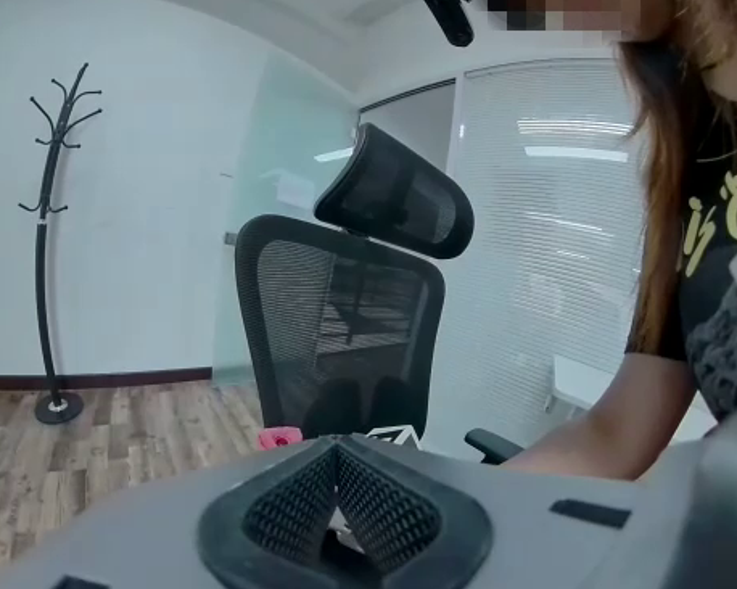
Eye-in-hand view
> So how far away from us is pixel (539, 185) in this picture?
approximately 106.0 centimetres
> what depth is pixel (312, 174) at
approximately 168.0 centimetres
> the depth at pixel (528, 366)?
approximately 105.3 centimetres
